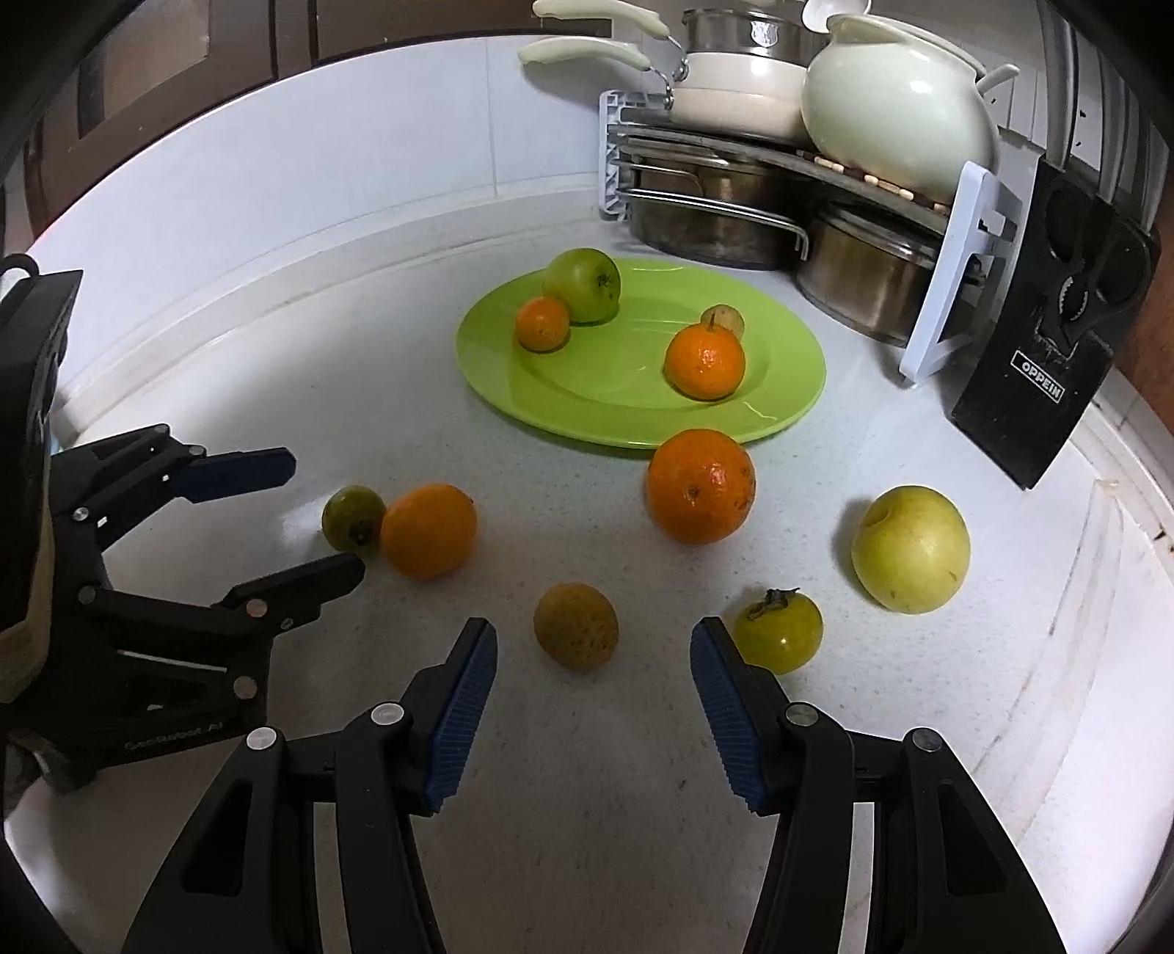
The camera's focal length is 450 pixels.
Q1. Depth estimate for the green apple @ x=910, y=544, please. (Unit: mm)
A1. 129 millimeters

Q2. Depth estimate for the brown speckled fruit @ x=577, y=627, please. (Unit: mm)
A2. 133 millimeters

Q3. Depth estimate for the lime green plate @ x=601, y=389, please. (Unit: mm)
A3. 236 millimeters

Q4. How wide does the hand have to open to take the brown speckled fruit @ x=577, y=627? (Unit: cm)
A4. 2.9 centimeters

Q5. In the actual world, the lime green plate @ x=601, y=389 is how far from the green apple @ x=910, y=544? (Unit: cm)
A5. 16.8 centimeters

